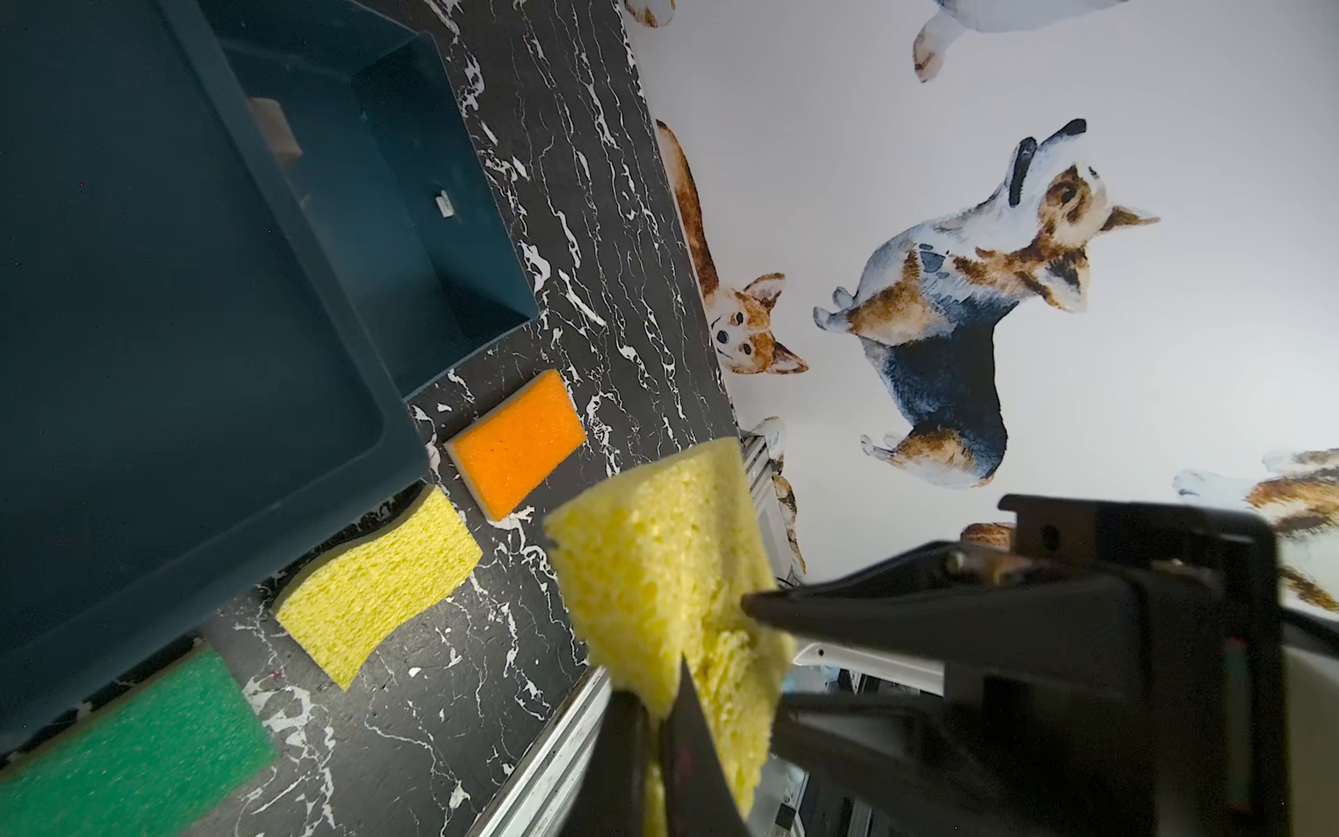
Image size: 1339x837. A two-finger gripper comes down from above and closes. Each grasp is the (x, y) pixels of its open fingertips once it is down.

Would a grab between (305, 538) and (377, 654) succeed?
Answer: Yes

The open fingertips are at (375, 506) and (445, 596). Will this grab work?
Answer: Yes

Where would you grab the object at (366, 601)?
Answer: [[342, 517], [415, 622]]

